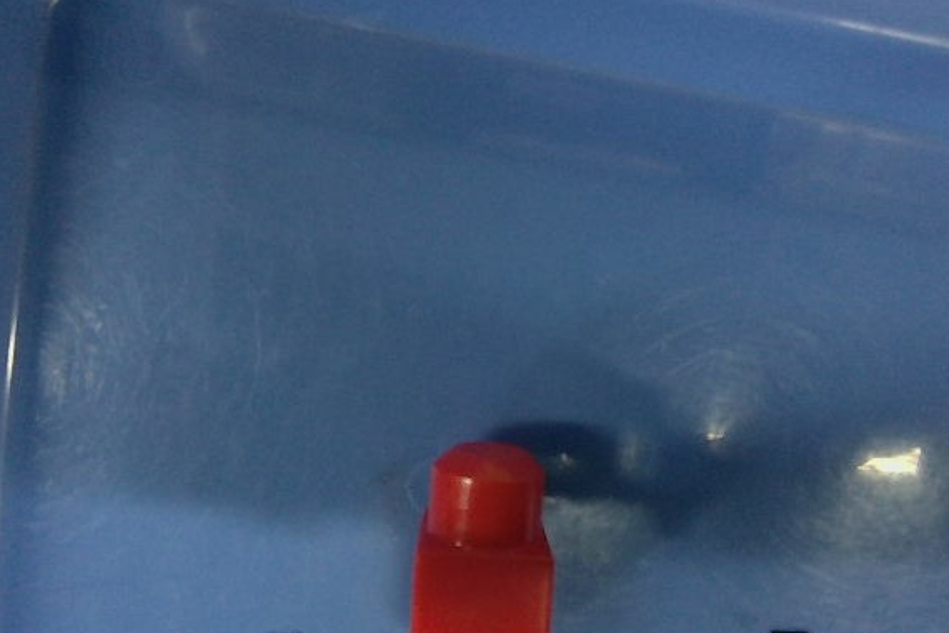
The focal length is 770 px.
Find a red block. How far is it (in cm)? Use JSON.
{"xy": [485, 563], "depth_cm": 16.7}
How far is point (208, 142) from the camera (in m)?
0.186
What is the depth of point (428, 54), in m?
0.184
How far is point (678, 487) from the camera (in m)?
0.199
